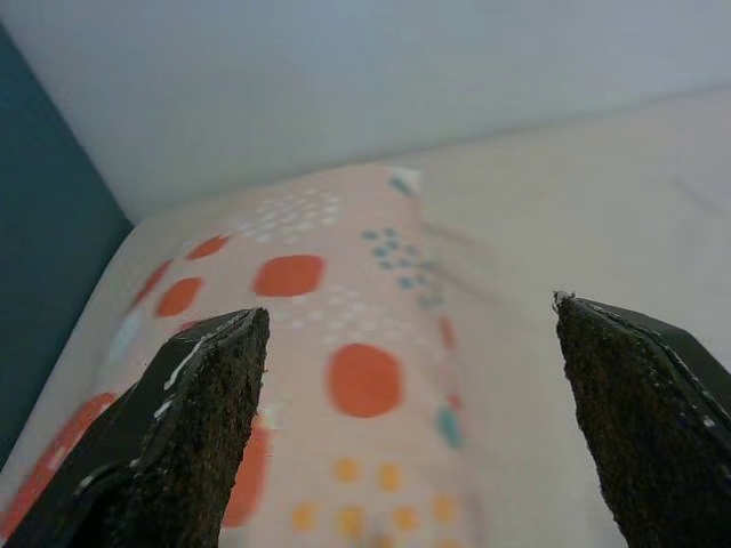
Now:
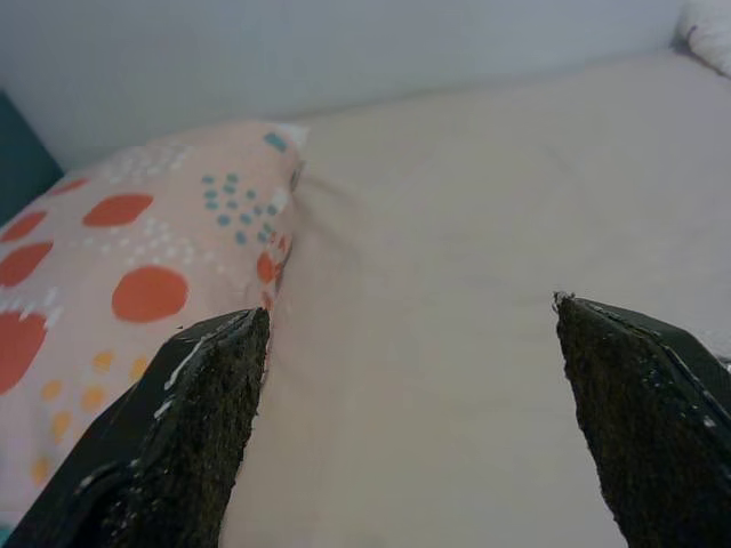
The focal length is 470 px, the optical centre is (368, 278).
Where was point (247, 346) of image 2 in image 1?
on the gripper
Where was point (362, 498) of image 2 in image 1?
out of view
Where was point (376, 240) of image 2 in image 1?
[527, 293]
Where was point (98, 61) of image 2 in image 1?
[180, 108]
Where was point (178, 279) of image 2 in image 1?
[388, 358]
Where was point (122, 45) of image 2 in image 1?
[207, 90]
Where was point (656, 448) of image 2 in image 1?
on the gripper
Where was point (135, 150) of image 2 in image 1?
[264, 202]
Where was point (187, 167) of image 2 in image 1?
[343, 221]
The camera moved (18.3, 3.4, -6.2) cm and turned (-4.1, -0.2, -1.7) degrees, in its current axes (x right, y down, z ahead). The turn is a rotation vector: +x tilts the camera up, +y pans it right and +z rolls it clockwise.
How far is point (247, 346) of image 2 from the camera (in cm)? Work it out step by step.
In image 1: it moves with the camera, so can't triangulate
Estimated depth ~ 9.4 cm
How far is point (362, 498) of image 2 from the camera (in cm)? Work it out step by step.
In image 1: out of view, so can't triangulate
Estimated depth ~ 38.9 cm
